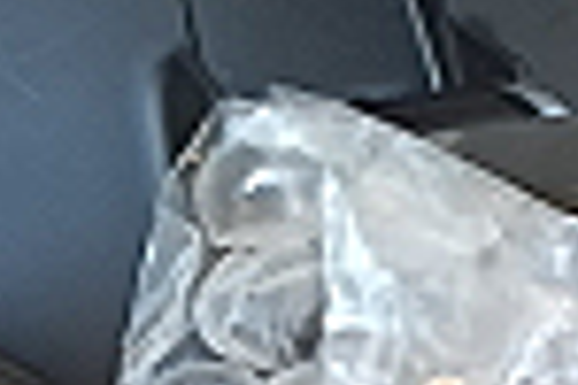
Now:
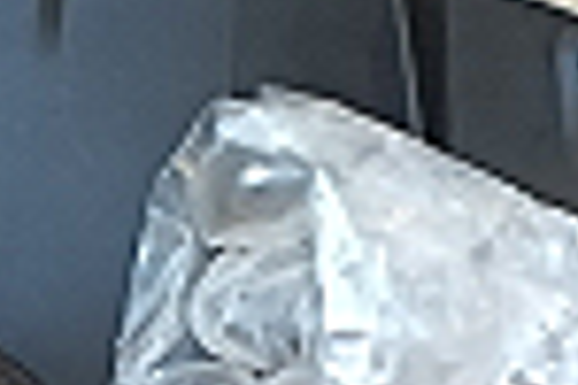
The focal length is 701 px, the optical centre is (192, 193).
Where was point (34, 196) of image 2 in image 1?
out of view
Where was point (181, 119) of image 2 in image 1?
[123, 24]
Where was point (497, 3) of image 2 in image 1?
out of view
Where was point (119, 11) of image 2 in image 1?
out of view
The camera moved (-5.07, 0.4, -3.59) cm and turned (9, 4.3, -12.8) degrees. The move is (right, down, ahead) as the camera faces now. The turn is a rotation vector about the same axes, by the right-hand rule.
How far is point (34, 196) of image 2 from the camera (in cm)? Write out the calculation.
In image 1: out of view, so can't triangulate
Depth by eye: about 43.3 cm
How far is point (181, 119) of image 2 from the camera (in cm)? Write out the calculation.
In image 1: (123, 24)
Lens distortion: small
With the camera's turn undone = (123, 24) rotated by (-9, -4.3, 12.8) degrees = (99, 119)
Parallax in x = 99 - 181 = -82 px
Pixels from centre = 99 - 192 = -93 px
Depth = (focal length * move right - pixels from centre * move ahead) / parallax = (701 * (-5.07) - (-93) * (-3.59)) / (-82) = (-3554.07 - 333.87) / (-82) = -3887.94 / (-82) = 47.4 cm
